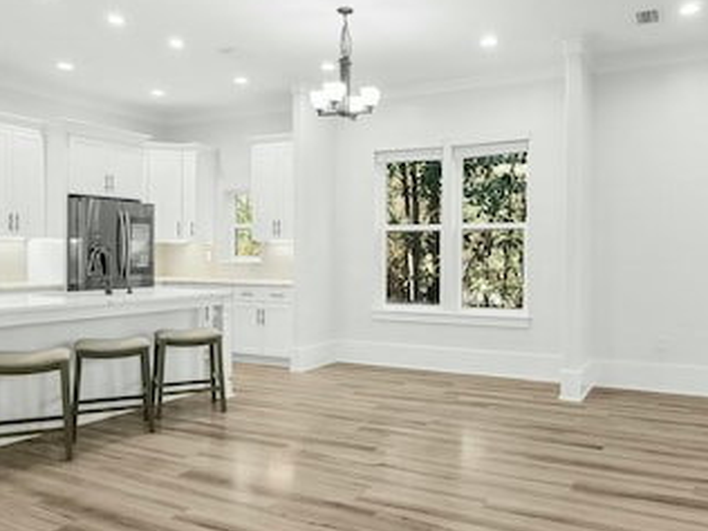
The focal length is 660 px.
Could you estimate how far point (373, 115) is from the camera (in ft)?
24.1

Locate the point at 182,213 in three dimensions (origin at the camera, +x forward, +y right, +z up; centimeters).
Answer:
(835, -211, 64)

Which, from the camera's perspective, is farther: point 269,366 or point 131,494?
point 269,366

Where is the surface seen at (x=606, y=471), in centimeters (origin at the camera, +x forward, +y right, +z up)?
(366, 144, -117)

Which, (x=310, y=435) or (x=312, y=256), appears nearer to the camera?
(x=310, y=435)

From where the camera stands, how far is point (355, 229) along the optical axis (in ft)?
24.6

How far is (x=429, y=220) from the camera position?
7185mm

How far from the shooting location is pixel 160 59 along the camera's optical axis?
645 cm

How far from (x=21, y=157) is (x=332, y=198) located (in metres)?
3.22

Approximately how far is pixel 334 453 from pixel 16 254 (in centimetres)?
495

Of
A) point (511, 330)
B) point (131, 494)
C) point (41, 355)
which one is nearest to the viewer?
point (131, 494)

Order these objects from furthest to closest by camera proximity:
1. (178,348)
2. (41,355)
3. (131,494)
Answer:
(178,348) > (41,355) > (131,494)

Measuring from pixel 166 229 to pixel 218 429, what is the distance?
420cm

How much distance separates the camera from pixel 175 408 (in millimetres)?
5246

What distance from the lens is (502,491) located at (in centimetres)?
337

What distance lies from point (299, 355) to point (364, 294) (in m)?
1.02

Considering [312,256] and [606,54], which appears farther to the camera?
[312,256]

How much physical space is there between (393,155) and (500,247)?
1595mm

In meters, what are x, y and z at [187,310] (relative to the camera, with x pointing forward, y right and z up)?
(5.54, -1.37, -0.37)

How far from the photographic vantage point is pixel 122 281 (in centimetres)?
744

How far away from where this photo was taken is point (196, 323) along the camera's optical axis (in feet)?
18.5

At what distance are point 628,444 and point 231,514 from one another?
8.48 ft

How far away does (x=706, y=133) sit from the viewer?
18.6 ft
